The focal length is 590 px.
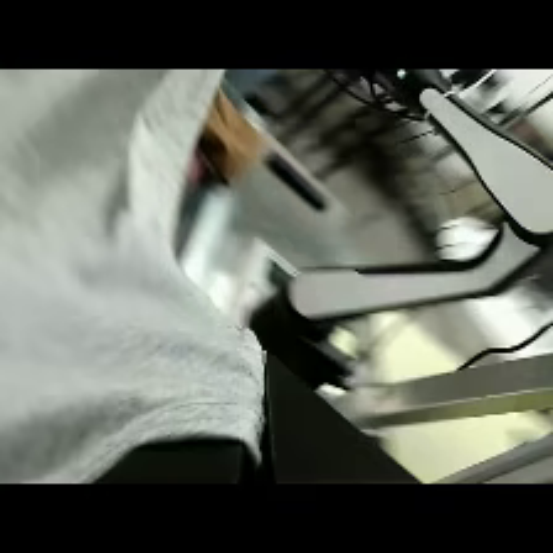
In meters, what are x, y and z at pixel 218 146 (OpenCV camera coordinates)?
(-0.059, -0.211, 0.899)

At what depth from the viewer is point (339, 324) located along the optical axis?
28.44 inches

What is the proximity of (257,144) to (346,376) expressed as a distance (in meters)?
0.438

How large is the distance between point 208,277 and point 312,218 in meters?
0.373

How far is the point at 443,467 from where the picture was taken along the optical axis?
81.2 cm

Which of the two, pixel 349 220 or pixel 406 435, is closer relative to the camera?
pixel 406 435

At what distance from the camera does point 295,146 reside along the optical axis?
309.3 centimetres

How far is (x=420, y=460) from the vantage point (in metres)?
0.793

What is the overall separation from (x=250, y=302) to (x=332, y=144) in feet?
9.193

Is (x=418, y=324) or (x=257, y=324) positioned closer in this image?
(x=257, y=324)

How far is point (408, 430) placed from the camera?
0.823 meters

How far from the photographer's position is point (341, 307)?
670 mm

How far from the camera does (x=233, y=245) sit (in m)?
0.875

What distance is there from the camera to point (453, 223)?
171.8cm

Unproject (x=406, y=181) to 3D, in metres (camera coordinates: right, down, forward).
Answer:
(0.991, -0.698, 3.958)

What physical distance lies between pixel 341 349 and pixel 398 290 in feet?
0.463

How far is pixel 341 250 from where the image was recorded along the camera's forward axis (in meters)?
1.120

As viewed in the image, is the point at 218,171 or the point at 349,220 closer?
the point at 218,171

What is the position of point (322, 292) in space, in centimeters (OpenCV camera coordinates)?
(7.4, 0.8, 68.4)

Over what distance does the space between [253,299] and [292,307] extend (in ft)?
0.355

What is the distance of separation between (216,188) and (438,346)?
19.00 inches
